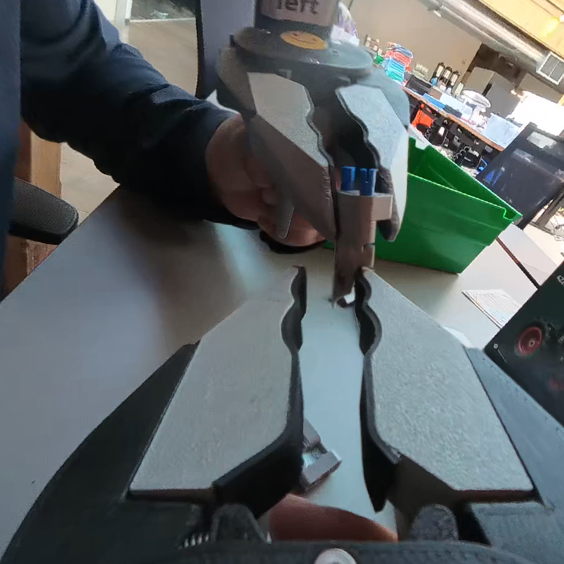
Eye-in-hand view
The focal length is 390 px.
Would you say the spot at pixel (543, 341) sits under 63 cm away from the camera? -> yes
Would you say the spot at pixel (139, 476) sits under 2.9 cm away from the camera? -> no
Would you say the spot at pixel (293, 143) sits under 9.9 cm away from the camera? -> no
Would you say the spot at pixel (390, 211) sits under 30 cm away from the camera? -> yes
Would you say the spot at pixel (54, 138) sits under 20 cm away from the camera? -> no
